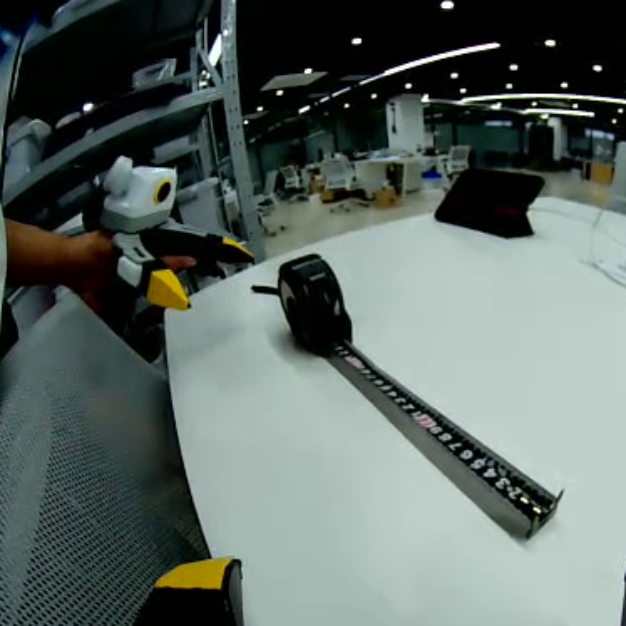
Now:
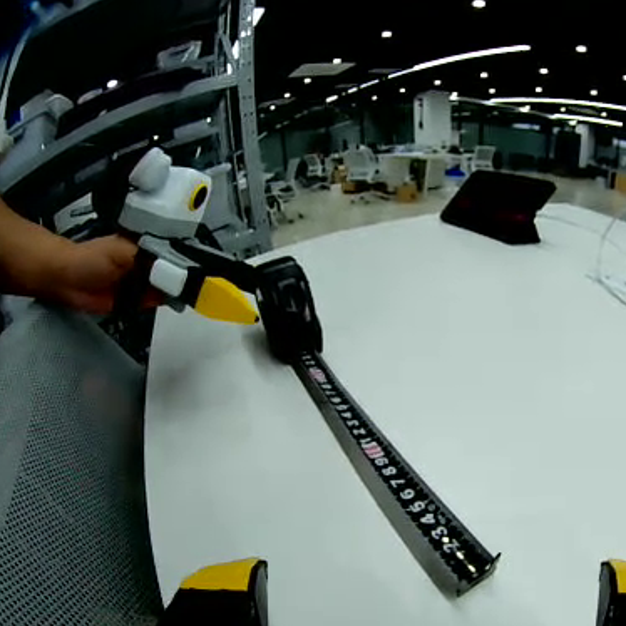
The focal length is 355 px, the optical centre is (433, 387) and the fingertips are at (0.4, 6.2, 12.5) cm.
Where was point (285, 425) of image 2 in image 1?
[330, 410]
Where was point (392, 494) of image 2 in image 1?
[452, 456]
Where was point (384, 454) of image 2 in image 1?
[436, 424]
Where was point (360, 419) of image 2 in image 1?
[406, 396]
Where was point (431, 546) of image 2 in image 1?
[496, 496]
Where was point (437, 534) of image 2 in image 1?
[501, 485]
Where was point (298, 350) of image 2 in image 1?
[330, 342]
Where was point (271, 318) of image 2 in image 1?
[301, 313]
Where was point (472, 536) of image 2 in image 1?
[533, 482]
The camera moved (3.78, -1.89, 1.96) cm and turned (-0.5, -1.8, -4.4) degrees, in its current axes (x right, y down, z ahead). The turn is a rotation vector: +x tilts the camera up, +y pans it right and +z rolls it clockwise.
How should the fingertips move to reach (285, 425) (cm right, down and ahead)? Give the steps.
Match in image 1: (330, 410)
Lens distortion: too large to triangulate
Estimated depth ≈ 24.5 cm
Right of the camera ≈ -10.9 cm
Down from the camera ≈ 2.8 cm
From the fingertips = (right, down, depth) − fingertips = (-10.9, 2.8, 24.5) − (0.4, 6.2, 12.5) = (-11.3, -3.4, 12.0) cm
Is that point where the fingertips would close? no
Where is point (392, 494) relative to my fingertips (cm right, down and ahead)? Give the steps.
Match in image 1: (452, 456)
Lens distortion: small
With the camera's turn undone = (452, 456) rotated by (0.5, 1.8, 4.4) degrees = (458, 455)
Disparity in x = 458 − 392 = 66 px
Pixels from centre = 458 − 433 = 25 px
Depth = (focal length × move right − pixels from centre × move ahead) / disparity = (355 × 3.78 − 25 × 1.96) / 66 = (1341.9 − 49) / 66 = 1292.9 / 66 = 19.6 cm
Right of the camera ≈ -2.3 cm
Down from the camera ≈ 6.1 cm
From the fingertips = (right, down, depth) − fingertips = (-2.3, 6.1, 19.6) − (0.4, 6.2, 12.5) = (-2.7, -0.1, 7.1) cm
Is that point where the fingertips would close? no
